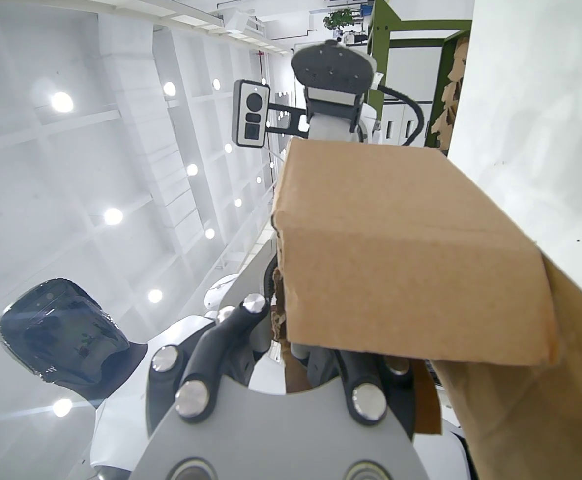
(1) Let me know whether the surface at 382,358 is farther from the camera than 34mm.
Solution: Yes
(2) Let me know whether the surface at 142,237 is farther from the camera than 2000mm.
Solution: Yes
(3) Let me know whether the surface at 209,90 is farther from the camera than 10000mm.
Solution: No
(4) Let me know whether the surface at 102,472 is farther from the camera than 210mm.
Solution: Yes
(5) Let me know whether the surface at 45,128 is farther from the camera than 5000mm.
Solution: No
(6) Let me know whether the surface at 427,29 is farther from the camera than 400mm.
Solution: Yes
